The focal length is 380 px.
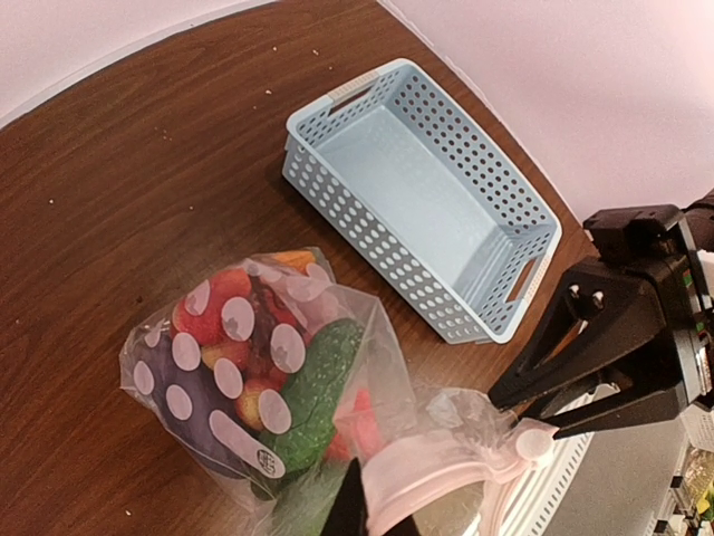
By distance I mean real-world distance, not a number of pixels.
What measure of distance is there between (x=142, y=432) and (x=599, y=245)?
1.180ft

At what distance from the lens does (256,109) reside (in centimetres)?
39.8

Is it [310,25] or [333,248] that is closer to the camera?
[333,248]

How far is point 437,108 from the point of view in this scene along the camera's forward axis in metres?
0.429

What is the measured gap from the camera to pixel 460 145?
448mm

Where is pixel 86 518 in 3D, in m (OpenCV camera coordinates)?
(-0.249, 0.211, 0.222)

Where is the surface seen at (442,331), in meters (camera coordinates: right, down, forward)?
(0.081, 0.055, 0.394)

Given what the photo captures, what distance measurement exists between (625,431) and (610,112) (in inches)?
21.32

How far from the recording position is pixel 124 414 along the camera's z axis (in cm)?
26.6

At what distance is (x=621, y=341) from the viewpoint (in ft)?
0.390

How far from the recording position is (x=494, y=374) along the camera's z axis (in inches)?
17.01

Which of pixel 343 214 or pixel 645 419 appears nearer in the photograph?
pixel 645 419

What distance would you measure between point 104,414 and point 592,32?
775 millimetres

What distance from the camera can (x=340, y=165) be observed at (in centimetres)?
42.0

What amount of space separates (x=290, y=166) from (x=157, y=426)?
276 mm

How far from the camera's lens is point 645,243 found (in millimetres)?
124

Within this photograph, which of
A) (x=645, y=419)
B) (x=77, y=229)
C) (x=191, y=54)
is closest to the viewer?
(x=645, y=419)
